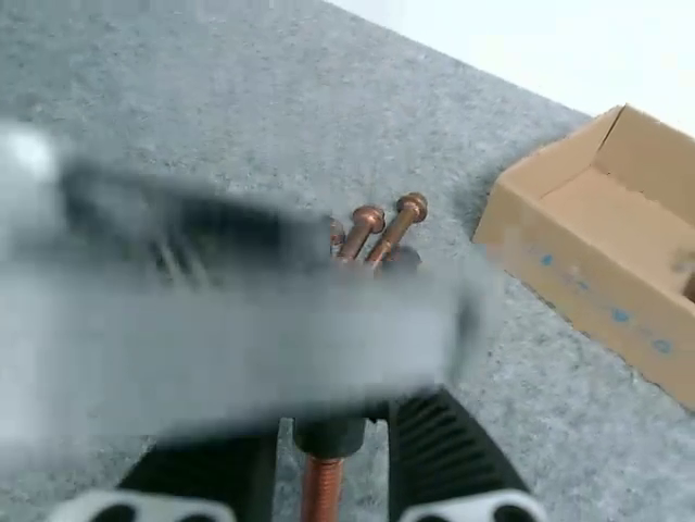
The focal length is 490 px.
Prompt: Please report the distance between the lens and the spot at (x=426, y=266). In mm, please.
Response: 279 mm

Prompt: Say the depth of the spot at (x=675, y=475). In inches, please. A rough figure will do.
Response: 8 in

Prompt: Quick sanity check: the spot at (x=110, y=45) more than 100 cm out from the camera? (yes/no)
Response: no

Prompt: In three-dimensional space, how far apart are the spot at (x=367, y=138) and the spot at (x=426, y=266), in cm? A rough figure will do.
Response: 13 cm

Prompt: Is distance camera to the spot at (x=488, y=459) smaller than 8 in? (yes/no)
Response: yes

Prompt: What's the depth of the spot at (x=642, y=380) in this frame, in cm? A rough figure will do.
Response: 24 cm

